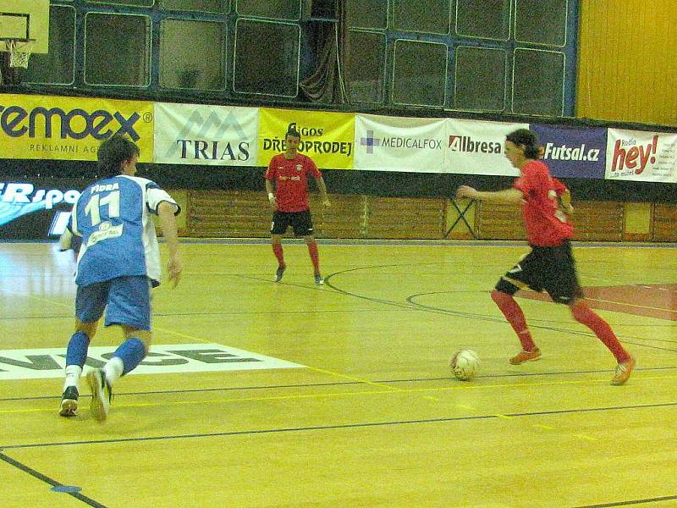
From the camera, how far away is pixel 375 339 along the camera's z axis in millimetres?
9844

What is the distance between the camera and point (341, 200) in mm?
25219

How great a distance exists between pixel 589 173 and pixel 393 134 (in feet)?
18.6

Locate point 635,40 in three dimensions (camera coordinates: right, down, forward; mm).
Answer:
(7843, -5634, 28984)

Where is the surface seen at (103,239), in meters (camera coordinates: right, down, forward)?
(-1.32, -0.08, 6.17)

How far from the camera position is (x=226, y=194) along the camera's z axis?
24125 mm

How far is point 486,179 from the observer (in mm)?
26516

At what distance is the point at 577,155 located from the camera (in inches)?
1077

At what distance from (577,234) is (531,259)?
20144 millimetres

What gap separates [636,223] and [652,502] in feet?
82.5

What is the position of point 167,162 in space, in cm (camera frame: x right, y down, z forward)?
(-362, -194, 2320)

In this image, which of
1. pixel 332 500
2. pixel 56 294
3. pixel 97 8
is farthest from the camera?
pixel 97 8

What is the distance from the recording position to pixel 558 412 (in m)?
6.80

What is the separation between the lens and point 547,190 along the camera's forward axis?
8086mm

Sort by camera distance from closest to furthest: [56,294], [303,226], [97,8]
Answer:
[56,294]
[303,226]
[97,8]

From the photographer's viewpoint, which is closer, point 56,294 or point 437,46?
point 56,294

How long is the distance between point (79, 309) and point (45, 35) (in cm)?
1325

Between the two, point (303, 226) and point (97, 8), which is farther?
point (97, 8)

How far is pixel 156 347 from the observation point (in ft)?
29.3

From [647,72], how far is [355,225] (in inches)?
377

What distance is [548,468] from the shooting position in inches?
209

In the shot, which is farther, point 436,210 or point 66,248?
point 436,210

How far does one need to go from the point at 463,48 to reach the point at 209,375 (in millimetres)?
20676
